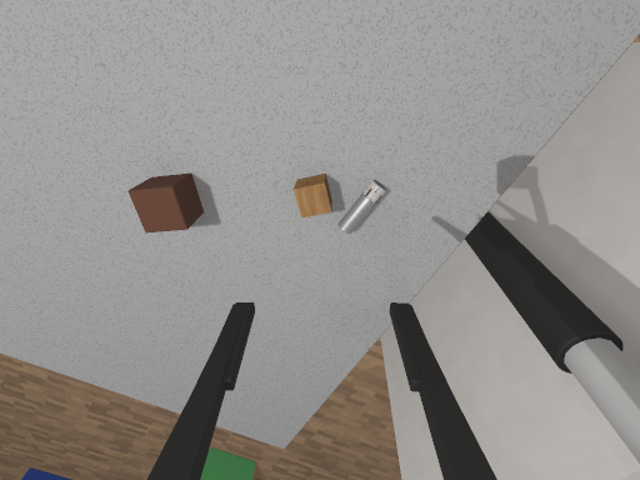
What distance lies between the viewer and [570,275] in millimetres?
585

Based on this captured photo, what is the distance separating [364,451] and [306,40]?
2017 millimetres

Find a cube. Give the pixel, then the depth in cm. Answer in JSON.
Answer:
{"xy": [313, 195], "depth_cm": 35.1}

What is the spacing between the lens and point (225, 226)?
41.7cm

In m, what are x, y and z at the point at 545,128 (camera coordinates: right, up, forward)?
(0.243, 0.120, 0.337)

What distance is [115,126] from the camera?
1.189 feet

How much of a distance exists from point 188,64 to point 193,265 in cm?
25.6

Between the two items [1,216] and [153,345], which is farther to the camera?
[153,345]

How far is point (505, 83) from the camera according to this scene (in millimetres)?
319

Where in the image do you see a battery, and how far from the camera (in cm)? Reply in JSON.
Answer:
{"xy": [363, 206], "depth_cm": 37.0}

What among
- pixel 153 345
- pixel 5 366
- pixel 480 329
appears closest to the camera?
pixel 153 345

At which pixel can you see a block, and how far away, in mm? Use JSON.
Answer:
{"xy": [166, 203], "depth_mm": 347}

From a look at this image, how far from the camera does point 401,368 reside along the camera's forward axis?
0.943m

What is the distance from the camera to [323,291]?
0.460 metres

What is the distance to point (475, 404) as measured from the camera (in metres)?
0.652

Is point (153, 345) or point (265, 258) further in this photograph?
point (153, 345)

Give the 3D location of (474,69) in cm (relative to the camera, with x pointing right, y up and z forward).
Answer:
(15.5, 17.1, 31.5)

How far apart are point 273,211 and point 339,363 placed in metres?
0.290

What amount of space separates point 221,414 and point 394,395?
1.707 feet

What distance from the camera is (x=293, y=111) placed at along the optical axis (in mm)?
344
